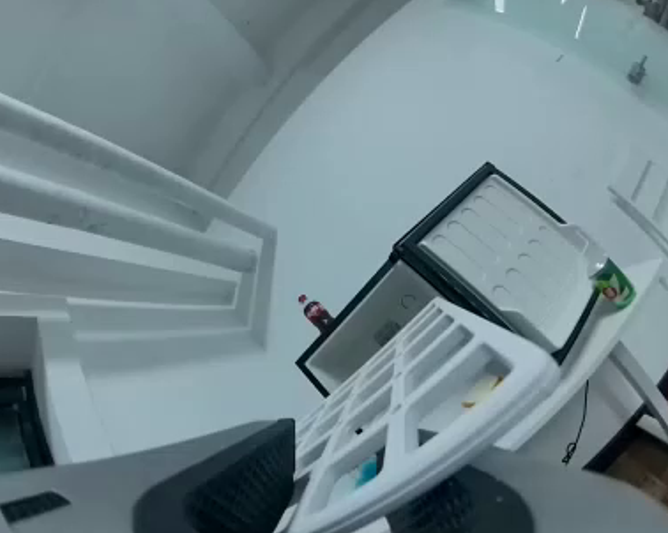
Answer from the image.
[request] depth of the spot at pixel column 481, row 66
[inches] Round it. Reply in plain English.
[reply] The spot at pixel column 481, row 66 sits 45 inches from the camera.
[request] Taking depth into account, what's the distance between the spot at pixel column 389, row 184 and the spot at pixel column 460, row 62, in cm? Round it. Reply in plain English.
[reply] The distance from the spot at pixel column 389, row 184 to the spot at pixel column 460, row 62 is 84 centimetres.
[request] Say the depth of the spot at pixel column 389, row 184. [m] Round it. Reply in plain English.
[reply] The distance between the lens and the spot at pixel column 389, row 184 is 1.24 metres.
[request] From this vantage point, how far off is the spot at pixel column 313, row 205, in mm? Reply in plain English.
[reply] The spot at pixel column 313, row 205 lies at roughly 1399 millimetres from the camera.
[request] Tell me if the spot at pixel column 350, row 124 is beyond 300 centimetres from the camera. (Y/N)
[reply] N
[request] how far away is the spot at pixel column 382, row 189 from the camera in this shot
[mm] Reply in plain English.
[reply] The range from the camera to the spot at pixel column 382, row 189 is 1248 millimetres.
